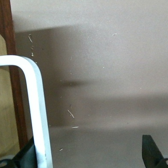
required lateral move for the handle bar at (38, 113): left
